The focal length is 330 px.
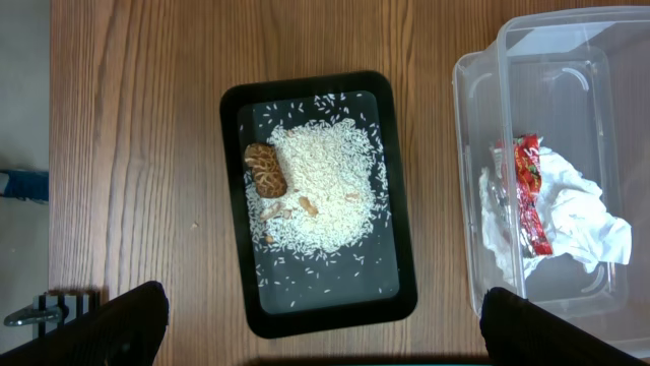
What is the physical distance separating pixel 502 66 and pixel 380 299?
0.28 metres

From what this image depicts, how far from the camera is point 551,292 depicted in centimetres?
40.8

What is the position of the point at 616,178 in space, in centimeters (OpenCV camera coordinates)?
(36.2, -0.7, 40.6)

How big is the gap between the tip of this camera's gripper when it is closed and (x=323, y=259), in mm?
302

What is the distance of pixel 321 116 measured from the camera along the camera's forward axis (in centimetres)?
39.2

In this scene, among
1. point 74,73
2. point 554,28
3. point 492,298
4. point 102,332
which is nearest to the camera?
point 102,332

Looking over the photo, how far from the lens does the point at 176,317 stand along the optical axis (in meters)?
0.38

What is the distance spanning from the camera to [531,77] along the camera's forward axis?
16.05 inches

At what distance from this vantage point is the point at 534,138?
1.200ft

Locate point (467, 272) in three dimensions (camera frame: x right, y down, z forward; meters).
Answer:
(0.174, 0.109, 0.403)

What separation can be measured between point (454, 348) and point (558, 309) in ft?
0.46

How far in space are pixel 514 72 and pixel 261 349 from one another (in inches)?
17.93

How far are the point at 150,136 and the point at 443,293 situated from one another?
0.40 m

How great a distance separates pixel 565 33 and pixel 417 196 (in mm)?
225

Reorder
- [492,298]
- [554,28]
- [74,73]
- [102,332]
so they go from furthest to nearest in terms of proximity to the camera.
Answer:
[74,73] > [554,28] > [492,298] > [102,332]

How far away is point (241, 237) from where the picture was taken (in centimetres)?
38.5

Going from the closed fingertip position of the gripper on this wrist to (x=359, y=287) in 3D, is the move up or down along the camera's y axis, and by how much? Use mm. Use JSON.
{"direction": "down", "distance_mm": 89}

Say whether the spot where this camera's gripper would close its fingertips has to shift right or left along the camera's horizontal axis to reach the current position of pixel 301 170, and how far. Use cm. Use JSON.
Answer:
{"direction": "left", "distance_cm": 2.9}

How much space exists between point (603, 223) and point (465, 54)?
0.844ft

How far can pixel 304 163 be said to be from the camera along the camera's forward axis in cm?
39.0

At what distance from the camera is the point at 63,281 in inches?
14.81

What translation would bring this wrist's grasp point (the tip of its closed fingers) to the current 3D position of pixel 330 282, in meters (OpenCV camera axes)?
(0.006, 0.083, 0.297)

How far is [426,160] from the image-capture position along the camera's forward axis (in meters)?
0.40

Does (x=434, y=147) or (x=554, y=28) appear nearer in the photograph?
(x=554, y=28)

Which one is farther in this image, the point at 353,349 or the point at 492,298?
the point at 353,349

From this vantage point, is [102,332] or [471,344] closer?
[102,332]

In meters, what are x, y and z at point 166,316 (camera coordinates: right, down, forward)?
(-0.048, 0.039, 0.097)
